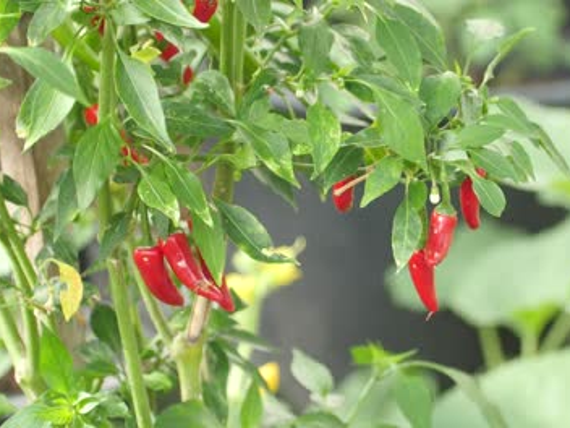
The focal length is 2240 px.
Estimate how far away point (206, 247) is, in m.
1.302
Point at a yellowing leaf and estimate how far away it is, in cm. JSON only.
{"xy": [70, 289], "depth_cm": 137.9}
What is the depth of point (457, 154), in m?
1.293
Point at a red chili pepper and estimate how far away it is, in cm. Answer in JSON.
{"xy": [423, 281], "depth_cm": 137.4}
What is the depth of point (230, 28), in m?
1.349
